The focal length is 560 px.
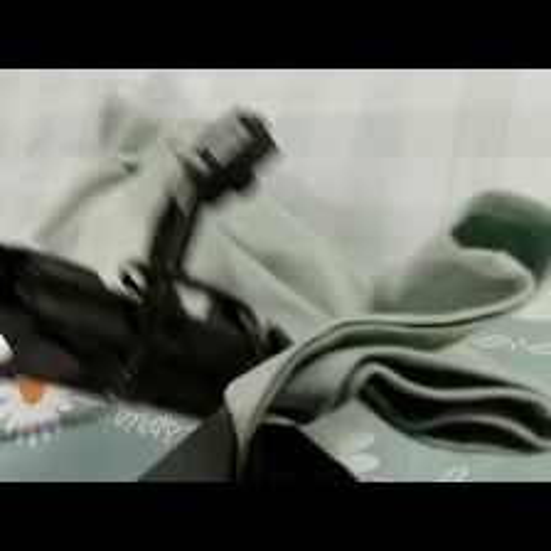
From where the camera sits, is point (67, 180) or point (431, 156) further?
point (67, 180)

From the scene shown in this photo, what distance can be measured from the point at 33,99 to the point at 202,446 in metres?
0.650

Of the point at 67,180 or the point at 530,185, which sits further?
the point at 67,180

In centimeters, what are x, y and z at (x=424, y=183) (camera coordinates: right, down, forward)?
(15.0, -10.0, 45.8)

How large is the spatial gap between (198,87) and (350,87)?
16.2 cm

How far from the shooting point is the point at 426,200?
45.6 centimetres

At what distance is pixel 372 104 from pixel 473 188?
0.116 m

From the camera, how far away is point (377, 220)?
1.548 ft

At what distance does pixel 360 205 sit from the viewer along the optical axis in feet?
1.575

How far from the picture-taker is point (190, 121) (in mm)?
575

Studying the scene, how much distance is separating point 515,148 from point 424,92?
0.294 ft

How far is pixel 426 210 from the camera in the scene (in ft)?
1.492

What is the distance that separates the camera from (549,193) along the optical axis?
1.376ft

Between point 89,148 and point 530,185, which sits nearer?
point 530,185

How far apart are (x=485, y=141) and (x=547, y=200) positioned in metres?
0.067

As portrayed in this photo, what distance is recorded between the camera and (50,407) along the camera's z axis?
1.962 ft

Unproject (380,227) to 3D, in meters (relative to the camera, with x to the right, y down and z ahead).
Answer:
(0.118, -0.066, 0.471)

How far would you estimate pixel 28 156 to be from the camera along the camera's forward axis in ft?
2.207

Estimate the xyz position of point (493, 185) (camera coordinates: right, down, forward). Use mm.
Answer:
(195, -93, 435)

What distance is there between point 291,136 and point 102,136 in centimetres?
22.5

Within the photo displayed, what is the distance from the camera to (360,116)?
491 mm
